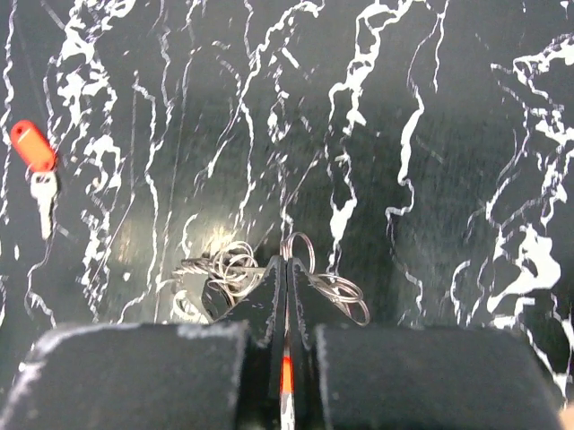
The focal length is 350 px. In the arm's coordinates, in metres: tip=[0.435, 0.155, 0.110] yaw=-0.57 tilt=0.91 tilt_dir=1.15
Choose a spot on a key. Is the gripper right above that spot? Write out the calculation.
Key: pixel (45, 184)
Going straight down, the gripper lands at: (314, 250)
Gap right in the image ≈ -0.216 m
Gap up in the image ≈ 0.052 m
Image right, in the arm's axes = (cos(yaw), sin(yaw)) = (cos(-0.57), sin(-0.57)) = (0.842, -0.540)
Image up, in the arm's axes = (-sin(yaw), cos(yaw)) = (0.540, 0.842)
Move = gap right · image right + gap up · image up = -0.216 · (0.842, -0.540) + 0.052 · (0.540, 0.842) = (-0.154, 0.160) m
New position = tip + move = (0.435, 0.155) + (-0.154, 0.160) = (0.281, 0.315) m
Length of the move = √((-0.154)² + 0.160²) = 0.222 m
Lined up (within 0.02 m)? 0.222 ≥ 0.02, so no
